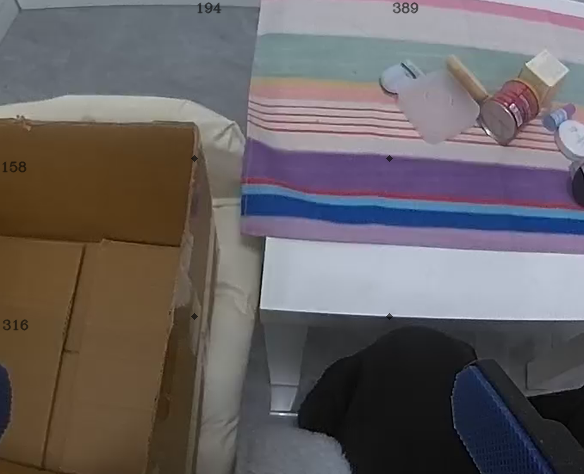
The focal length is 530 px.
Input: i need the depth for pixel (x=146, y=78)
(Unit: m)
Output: about 1.225 metres
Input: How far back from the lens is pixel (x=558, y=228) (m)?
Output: about 0.558 metres
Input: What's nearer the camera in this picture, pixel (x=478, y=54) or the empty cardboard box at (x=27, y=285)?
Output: the empty cardboard box at (x=27, y=285)
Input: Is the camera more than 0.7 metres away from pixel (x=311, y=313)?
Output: no
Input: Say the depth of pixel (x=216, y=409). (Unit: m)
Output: about 0.525 metres
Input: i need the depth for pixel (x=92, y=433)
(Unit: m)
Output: about 0.478 metres
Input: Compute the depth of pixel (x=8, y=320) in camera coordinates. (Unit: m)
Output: about 0.528 metres
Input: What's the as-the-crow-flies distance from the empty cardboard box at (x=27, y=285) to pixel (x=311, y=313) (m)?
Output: about 0.320 metres
